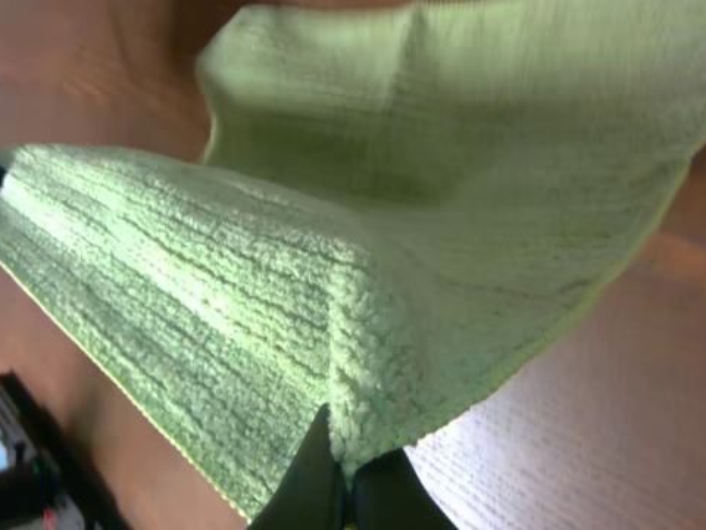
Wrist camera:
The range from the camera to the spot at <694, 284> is 19.5 cm.
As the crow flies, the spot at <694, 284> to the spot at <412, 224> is 12.1 cm.
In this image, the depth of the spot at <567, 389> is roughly 22.4 cm.
